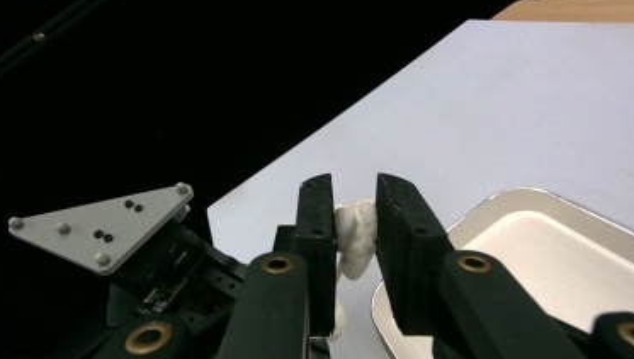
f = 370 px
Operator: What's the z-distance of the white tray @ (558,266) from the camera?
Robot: roughly 22.5 centimetres
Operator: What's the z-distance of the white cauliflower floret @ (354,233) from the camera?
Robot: roughly 9.9 centimetres
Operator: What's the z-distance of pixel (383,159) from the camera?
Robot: roughly 41.9 centimetres
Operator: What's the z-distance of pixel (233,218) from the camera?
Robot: roughly 50.8 centimetres
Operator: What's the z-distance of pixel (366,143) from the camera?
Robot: roughly 46.6 centimetres
